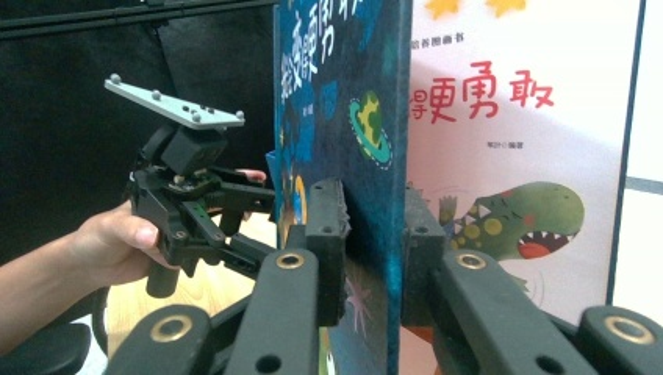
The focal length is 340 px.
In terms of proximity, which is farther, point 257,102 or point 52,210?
point 257,102

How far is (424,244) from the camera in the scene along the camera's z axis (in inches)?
2.94

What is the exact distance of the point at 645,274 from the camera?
30.2cm

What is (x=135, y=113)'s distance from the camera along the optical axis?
111.3 cm

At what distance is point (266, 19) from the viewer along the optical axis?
4.102ft

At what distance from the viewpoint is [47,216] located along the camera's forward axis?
3.493 feet

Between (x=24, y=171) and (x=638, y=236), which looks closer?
(x=638, y=236)

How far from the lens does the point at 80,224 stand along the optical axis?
1.116 metres

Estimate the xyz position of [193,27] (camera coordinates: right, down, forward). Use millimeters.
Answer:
(-468, -543, 1147)

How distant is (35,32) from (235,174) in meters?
1.062

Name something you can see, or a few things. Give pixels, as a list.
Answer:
- picture book [368,117]

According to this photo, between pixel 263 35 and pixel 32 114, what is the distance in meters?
0.767

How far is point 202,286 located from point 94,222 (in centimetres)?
19.5

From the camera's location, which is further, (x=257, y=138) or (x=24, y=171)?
(x=257, y=138)

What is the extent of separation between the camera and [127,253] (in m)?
0.266

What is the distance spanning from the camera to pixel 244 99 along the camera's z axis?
4.239ft

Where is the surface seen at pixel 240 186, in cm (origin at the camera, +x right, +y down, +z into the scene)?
(-7.6, 0.0, 28.4)

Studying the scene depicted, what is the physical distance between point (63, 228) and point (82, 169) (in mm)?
208
